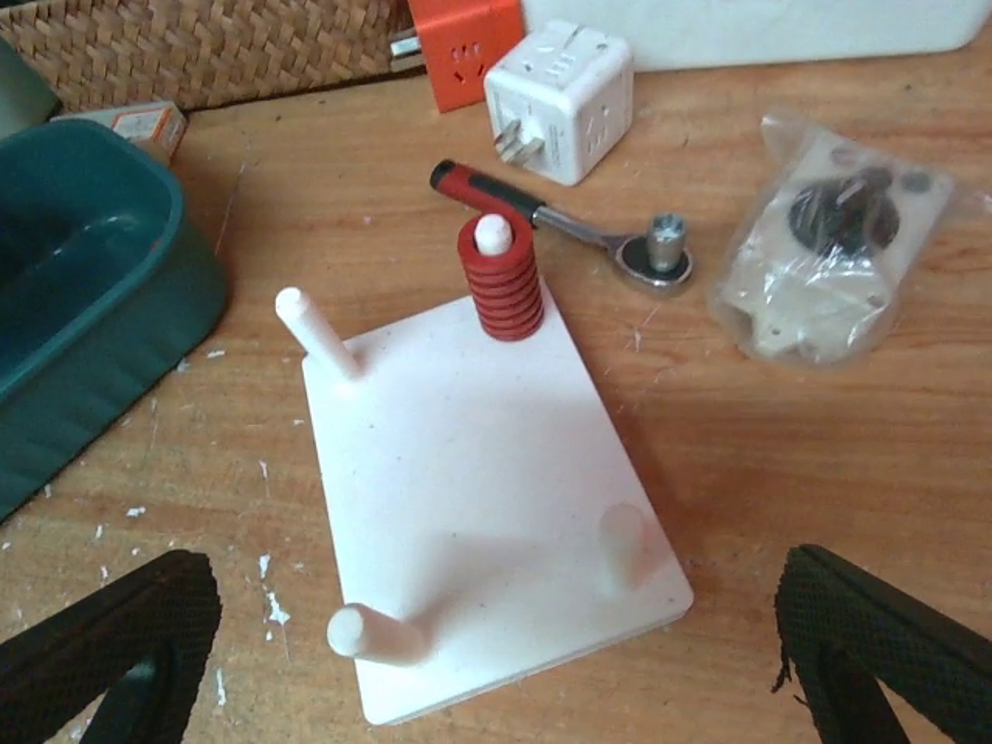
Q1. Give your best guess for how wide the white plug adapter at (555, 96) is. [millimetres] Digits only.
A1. 69

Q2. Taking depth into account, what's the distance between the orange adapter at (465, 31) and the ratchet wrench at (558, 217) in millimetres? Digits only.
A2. 127

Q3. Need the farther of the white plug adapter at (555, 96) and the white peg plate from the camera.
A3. white plug adapter

